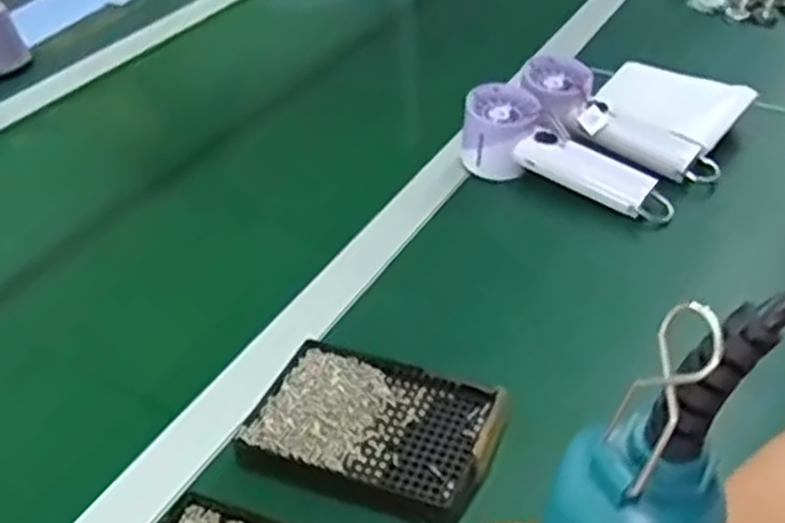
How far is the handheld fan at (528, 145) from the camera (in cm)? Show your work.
Opposite edges: (460, 150), (673, 208)
Physical size ≈ 18.6 cm
Size in pixels = sqrt((673 - 460)^2 + (208 - 150)^2) = 221 px
Focal length ≈ 830 px
Distance = focal length * physical size / size in pixels = 830 * 18.6 / 221 = 69.9 cm
